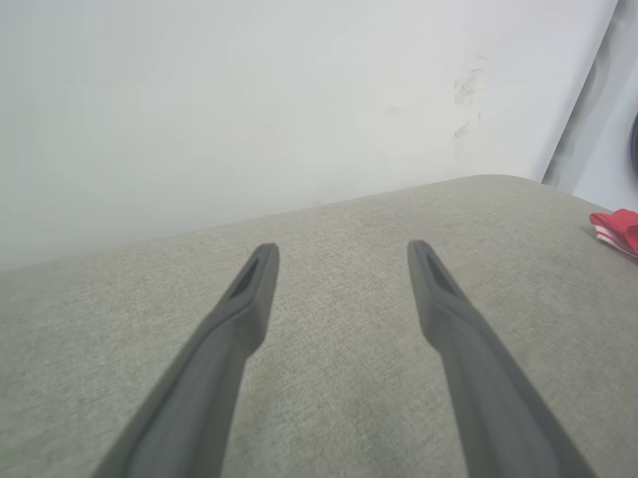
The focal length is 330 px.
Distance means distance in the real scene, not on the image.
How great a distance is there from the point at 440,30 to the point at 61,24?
1.671ft

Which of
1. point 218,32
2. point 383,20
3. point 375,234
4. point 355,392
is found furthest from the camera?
point 383,20

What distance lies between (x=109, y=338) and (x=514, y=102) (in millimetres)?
824

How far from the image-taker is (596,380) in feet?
0.546

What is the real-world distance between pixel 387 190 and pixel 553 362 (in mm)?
486

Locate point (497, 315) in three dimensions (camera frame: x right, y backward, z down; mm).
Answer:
(119, -208, 51)

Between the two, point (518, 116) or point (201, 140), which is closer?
point (201, 140)

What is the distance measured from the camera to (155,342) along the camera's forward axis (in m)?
0.190

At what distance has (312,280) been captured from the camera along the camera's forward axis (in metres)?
0.238

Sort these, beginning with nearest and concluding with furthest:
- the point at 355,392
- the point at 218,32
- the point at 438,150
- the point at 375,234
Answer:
the point at 355,392
the point at 375,234
the point at 218,32
the point at 438,150

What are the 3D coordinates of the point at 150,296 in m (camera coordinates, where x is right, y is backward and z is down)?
(-0.108, -0.225, 0.037)

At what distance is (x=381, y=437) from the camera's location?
14.4 centimetres

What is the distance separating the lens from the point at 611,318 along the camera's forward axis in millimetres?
209

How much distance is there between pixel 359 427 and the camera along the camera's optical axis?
0.148m

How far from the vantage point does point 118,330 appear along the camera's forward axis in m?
0.198

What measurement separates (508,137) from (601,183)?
14.34 inches

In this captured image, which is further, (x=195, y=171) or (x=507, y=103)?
(x=507, y=103)

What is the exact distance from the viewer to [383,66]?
1.626ft

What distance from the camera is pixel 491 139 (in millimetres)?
709

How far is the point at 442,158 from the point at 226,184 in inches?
17.39

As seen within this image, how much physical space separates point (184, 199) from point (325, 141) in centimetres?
22.1

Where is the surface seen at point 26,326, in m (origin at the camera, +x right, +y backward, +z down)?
(-0.168, -0.202, 0.050)

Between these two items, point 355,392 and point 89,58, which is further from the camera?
point 89,58
